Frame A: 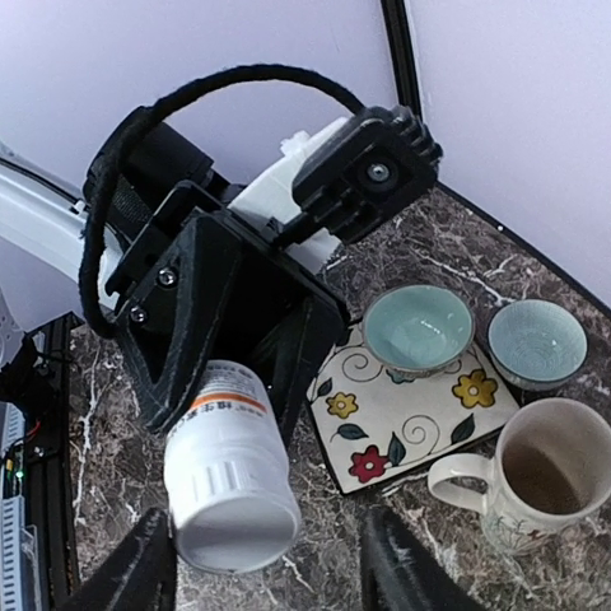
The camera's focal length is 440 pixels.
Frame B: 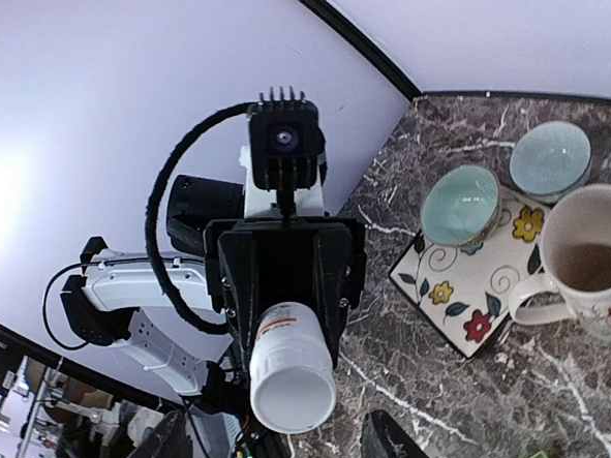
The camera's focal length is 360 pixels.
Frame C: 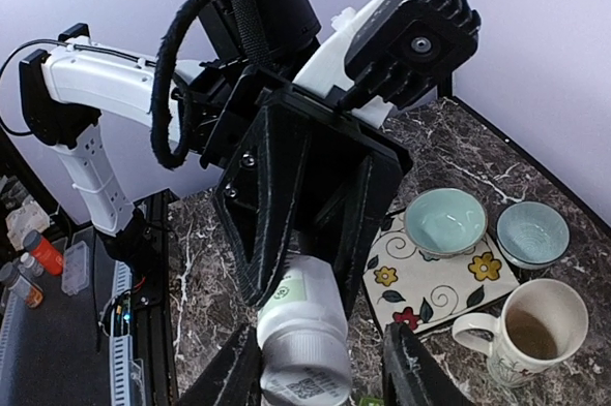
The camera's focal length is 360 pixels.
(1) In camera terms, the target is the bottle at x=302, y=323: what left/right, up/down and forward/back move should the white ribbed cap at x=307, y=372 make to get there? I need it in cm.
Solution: 0.1 centimeters left, 0.9 centimeters up, 1.2 centimeters forward
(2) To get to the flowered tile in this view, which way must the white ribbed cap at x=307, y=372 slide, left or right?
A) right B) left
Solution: A
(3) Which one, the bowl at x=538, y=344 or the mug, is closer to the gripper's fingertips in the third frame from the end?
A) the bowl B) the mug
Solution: B
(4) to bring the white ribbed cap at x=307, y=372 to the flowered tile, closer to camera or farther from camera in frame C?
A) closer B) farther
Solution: B
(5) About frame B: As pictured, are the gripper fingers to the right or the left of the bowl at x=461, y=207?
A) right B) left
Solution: B
